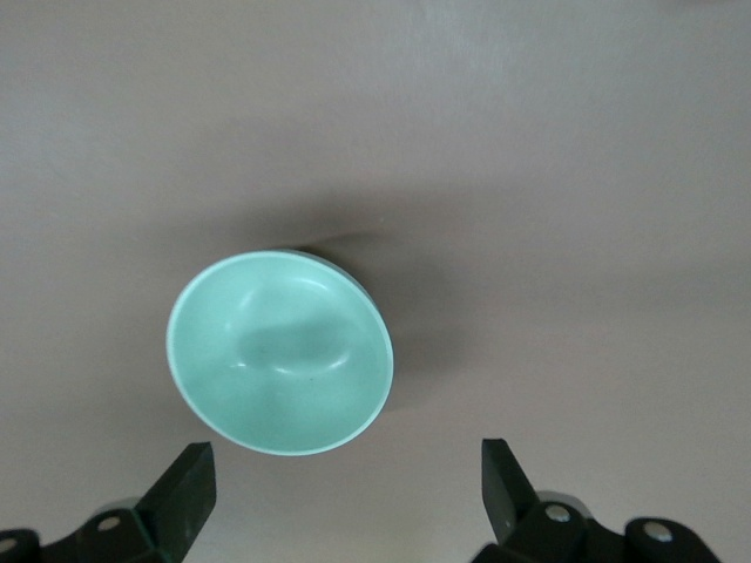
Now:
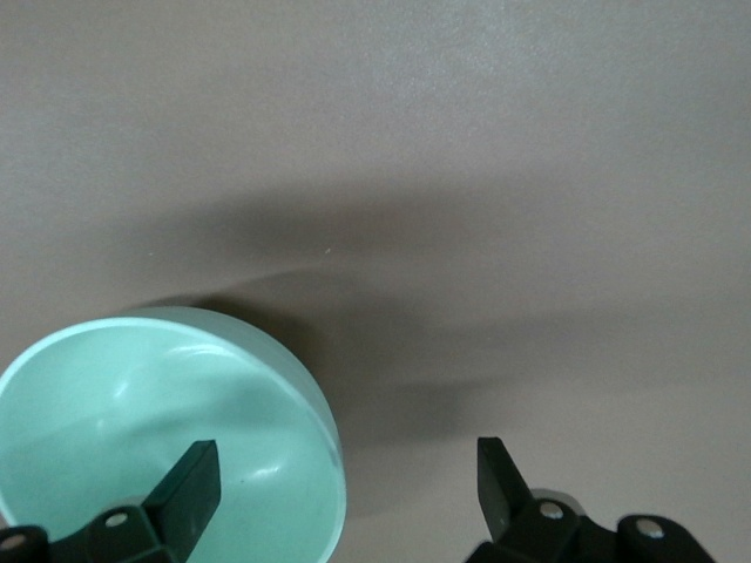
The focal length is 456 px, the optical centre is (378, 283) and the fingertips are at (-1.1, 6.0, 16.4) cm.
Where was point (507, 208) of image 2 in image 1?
[503, 199]
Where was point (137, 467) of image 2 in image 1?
[251, 362]
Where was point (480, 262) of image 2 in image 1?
[484, 234]
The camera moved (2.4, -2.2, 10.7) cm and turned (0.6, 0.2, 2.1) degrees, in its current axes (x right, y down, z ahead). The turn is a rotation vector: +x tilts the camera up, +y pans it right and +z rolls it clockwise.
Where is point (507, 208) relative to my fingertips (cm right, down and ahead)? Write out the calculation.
In image 1: (503, 199)
Lens distortion: small
Corrected for the turn = (503, 199) rotated by (-0.6, -0.2, -2.1) degrees = (498, 200)
Shift in x = 498 - 507 = -9 px, too small to triangulate
Depth ≈ 17.8 cm
Right of the camera = (x - centre x) * depth / focal length = (507 - 378) * 17.8 / 456 = 5.0 cm
Down from the camera = (y - centre y) * depth / focal length = (208 - 283) * 17.8 / 456 = -2.9 cm
From the fingertips = (right, down, depth) - fingertips = (5.0, -2.9, 17.8) - (-1.1, 6.0, 16.4) = (6.1, -8.9, 1.4) cm
Would closing now pinch that exact spot? no
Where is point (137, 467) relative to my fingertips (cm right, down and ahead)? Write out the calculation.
In image 1: (251, 362)
Lens distortion: small
Corrected for the turn = (251, 362) rotated by (-0.6, -0.2, -2.1) degrees = (252, 372)
Shift in x = 252 - 137 = 115 px
Pixels from centre = 252 - 378 = -126 px
Depth = (focal length * move right - pixels from centre * move ahead) / shift = (456 * 2.4 - (-126) * 10.7) / 115 = (1094.4 - (-1348.2)) / 115 = 2442.6 / 115 = 21.2 cm
Right of the camera ≈ -11.3 cm
Down from the camera ≈ 8.7 cm
From the fingertips = (right, down, depth) - fingertips = (-11.3, 8.7, 21.2) - (-1.1, 6.0, 16.4) = (-10.2, 2.7, 4.8) cm
Would closing now pinch that exact spot? no
